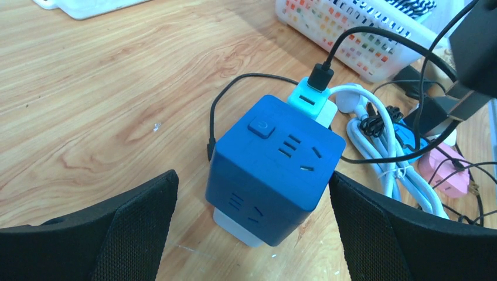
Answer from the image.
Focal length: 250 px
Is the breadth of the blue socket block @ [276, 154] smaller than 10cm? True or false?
true
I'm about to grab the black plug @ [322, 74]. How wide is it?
approximately 1.5cm
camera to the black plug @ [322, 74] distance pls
approximately 18.8cm
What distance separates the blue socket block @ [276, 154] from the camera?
approximately 13.1cm
